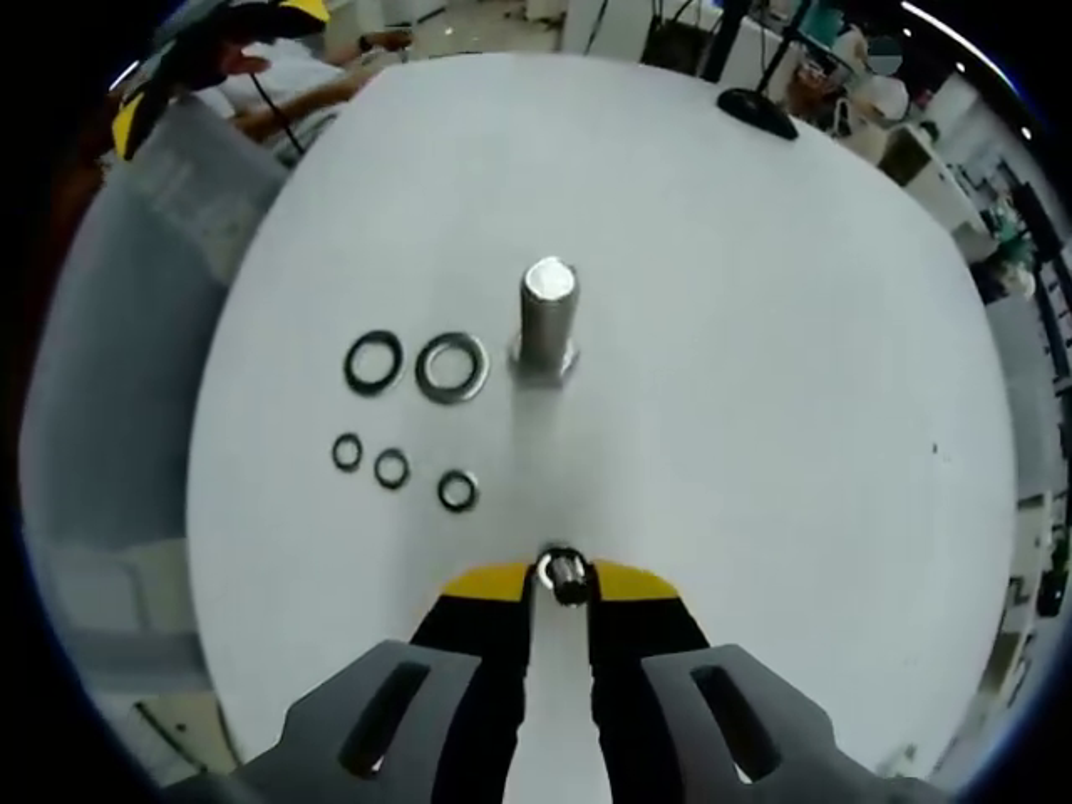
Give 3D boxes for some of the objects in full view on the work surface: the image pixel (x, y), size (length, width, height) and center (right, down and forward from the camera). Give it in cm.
1. large silver bolt: [545, 350]; [2.2, 2.2, 6.6]; [0.3, -2.3, 13.3] cm

